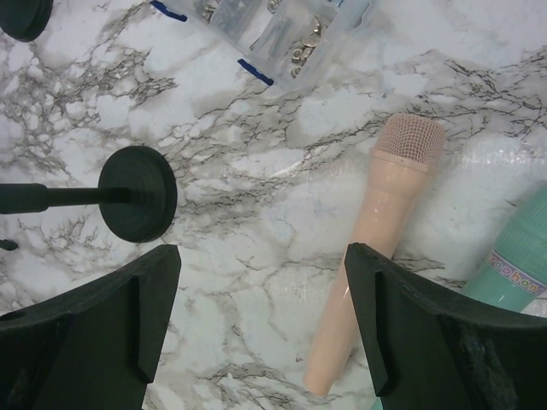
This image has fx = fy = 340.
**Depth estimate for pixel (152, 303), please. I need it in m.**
0.114 m

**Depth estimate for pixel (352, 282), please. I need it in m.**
0.138 m

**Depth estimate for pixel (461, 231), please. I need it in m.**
0.250 m

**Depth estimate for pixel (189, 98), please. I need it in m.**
0.349 m

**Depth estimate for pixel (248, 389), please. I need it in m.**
0.336 m

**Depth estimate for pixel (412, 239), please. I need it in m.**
0.265 m

